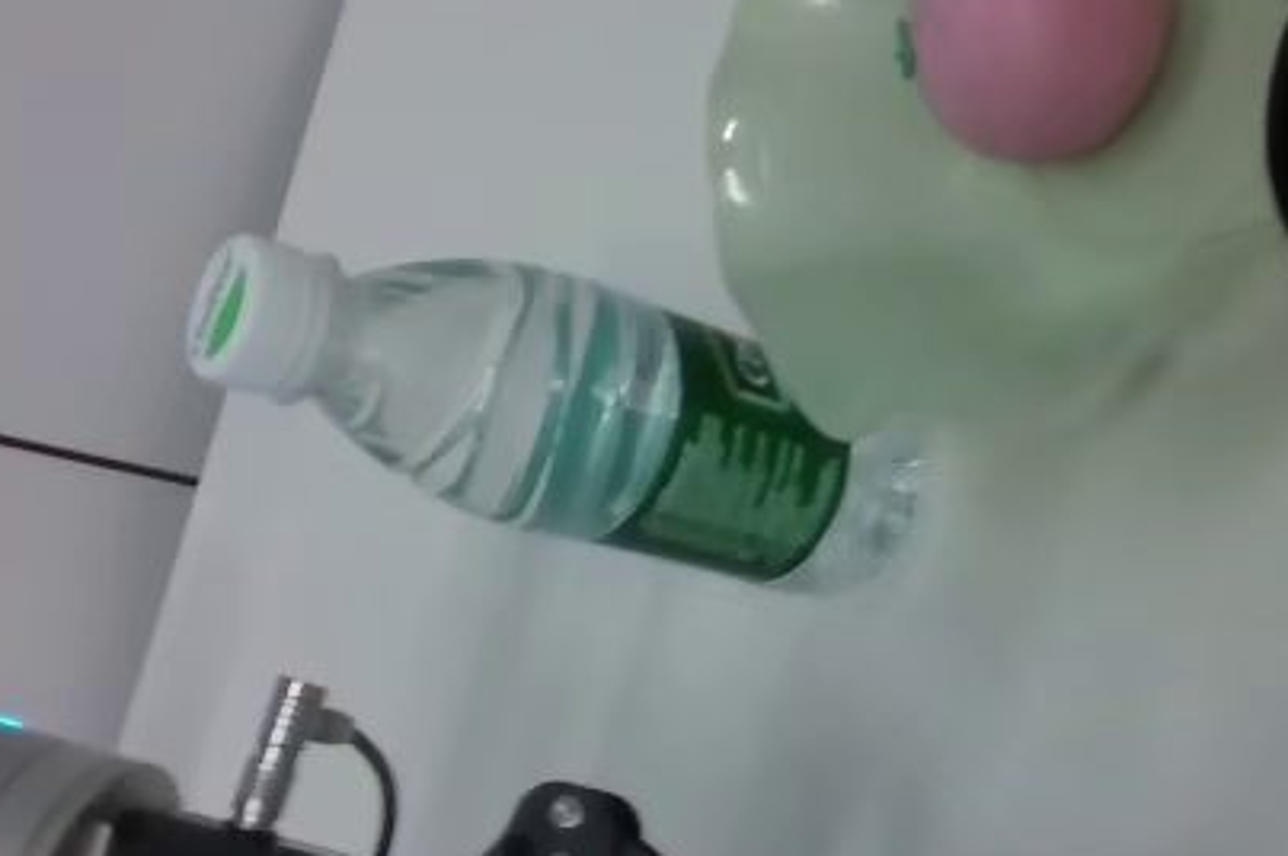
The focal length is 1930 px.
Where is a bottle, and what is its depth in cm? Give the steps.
Position in the image: (557, 423)
Edges: (189, 312), (912, 493)
Span in the image = √((912 - 189)² + (493 - 312)²) = 745 px
Actual span ≈ 17.7 cm
Distance from the camera = focal length × actual span / span in the image = 1930 × 17.7 / 745 = 45.9 cm
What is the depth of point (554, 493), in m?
0.430
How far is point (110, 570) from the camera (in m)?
0.851
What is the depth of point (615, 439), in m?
0.429
